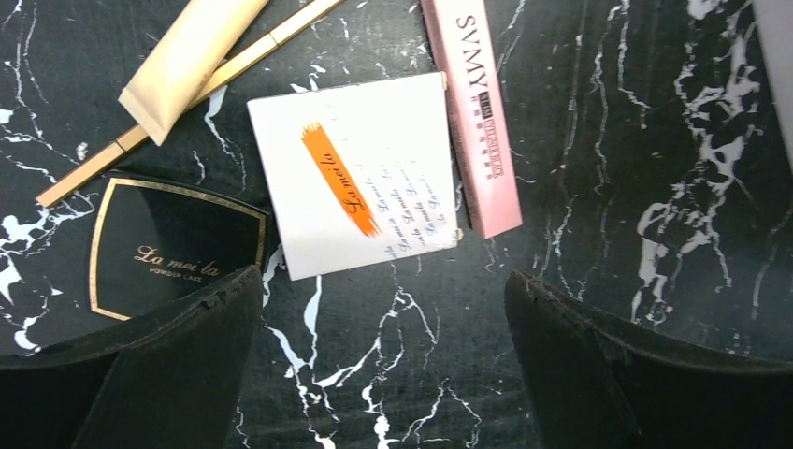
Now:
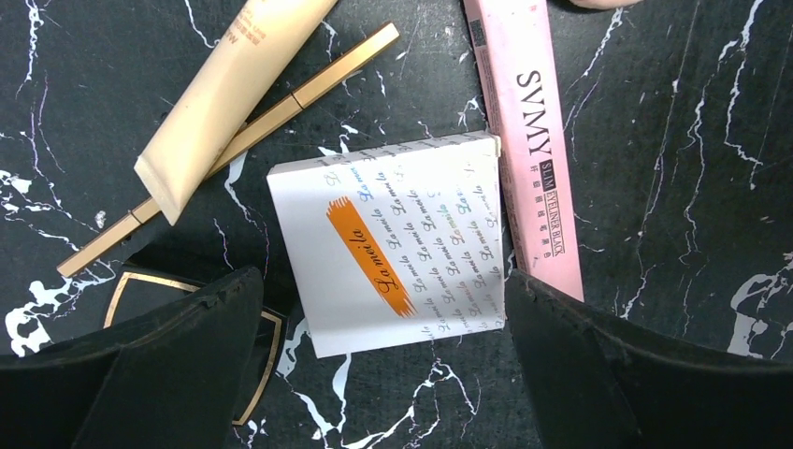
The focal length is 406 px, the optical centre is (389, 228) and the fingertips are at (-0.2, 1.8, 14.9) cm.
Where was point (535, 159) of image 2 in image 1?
[474, 90]
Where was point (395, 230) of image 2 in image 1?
[360, 153]
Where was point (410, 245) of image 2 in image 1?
[373, 168]
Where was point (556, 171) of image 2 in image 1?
[492, 102]
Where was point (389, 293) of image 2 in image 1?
[356, 214]
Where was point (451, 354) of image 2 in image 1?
[411, 282]
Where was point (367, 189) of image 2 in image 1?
[336, 115]
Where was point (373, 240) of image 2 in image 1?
[342, 163]
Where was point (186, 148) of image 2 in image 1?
[173, 76]
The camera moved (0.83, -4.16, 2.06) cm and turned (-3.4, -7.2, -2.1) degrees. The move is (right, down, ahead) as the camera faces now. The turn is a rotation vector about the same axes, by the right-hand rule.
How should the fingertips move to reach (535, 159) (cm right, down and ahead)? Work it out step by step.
Same point in image 1: (474, 90)
Lens distortion: small
Without the rotation = (474, 90) rotated by (3.4, 7.2, 2.1) degrees = (537, 61)
Shift in y = 61 - 159 = -98 px
Pixels from centre = 61 - 228 = -167 px
Depth = (focal length × move down - pixels from centre × move ahead) / shift = (406 × (-4.16) - (-167) × 2.06) / (-98) = (-1688.96 - (-344.02)) / (-98) = -1344.94 / (-98) = 13.7 cm
Right of the camera = (x - centre x) × depth / focal length = (535 - 389) × 13.7 / 406 = 4.9 cm
Down from the camera = (y - centre y) × depth / focal length = (159 - 228) × 13.7 / 406 = -2.3 cm
From the fingertips = (right, down, depth) - fingertips = (4.9, -2.3, 13.7) - (-0.2, 1.8, 14.9) = (5.1, -4.1, -1.2) cm
Between the fingers? no
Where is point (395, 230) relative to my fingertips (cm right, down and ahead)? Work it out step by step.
Same point in image 1: (360, 153)
Lens distortion: small
Without the rotation = (360, 153) rotated by (3.4, 7.2, 2.1) degrees = (414, 128)
Shift in y = 128 - 230 = -102 px
Pixels from centre = 128 - 228 = -100 px
Depth = (focal length × move down - pixels from centre × move ahead) / shift = (406 × (-4.16) - (-100) × 2.06) / (-102) = (-1688.96 - (-206)) / (-102) = -1482.96 / (-102) = 14.5 cm
Right of the camera = (x - centre x) × depth / focal length = (395 - 389) × 14.5 / 406 = 0.2 cm
Down from the camera = (y - centre y) × depth / focal length = (230 - 228) × 14.5 / 406 = 0.1 cm
From the fingertips = (right, down, depth) - fingertips = (0.2, 0.1, 14.5) - (-0.2, 1.8, 14.9) = (0.4, -1.7, -0.4) cm
Between the fingers? maybe
